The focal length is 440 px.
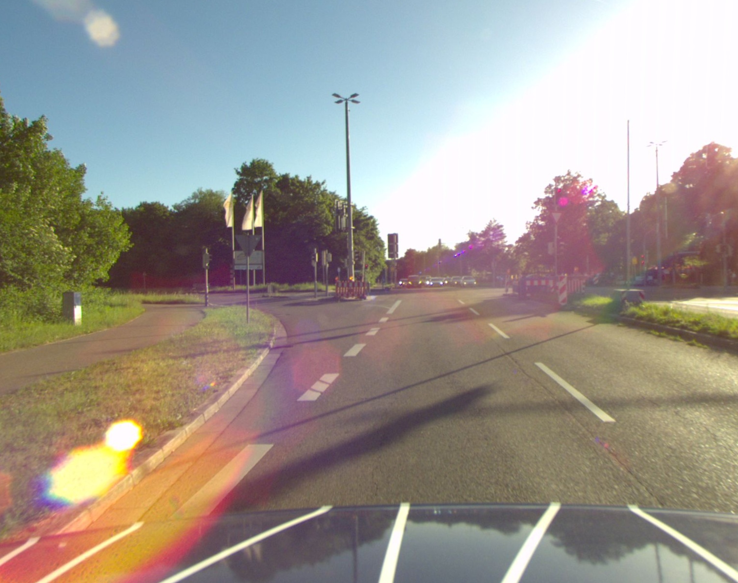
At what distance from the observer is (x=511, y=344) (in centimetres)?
991

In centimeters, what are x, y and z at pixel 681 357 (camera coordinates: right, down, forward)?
(578, 121, 773)

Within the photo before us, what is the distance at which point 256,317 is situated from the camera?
696 inches

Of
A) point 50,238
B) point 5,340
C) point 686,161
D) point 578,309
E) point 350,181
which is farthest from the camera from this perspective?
point 686,161

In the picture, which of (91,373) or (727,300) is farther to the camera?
(727,300)

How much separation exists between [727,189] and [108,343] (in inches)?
2488

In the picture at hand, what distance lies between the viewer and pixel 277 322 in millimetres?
17113

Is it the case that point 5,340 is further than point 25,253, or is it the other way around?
point 25,253

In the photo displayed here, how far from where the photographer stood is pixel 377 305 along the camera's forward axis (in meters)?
22.6

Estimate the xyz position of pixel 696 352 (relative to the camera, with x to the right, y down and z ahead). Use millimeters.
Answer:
(6160, 1144, 7845)

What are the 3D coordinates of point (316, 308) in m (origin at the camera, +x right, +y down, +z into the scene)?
(-2.51, 0.87, 22.60)

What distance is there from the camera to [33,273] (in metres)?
17.5

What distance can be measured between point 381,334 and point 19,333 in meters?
9.62

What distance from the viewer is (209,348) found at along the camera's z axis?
10.8 metres

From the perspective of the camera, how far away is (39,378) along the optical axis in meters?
7.95

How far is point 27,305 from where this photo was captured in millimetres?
14051

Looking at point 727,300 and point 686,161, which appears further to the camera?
point 686,161

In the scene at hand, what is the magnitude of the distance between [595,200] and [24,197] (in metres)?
68.2

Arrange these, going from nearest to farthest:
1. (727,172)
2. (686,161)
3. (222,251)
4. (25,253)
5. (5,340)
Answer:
(5,340)
(25,253)
(727,172)
(686,161)
(222,251)

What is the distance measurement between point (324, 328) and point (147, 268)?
76373 mm

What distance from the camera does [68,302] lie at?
14.4 metres

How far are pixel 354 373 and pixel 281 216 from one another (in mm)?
66585

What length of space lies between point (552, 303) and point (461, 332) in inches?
325
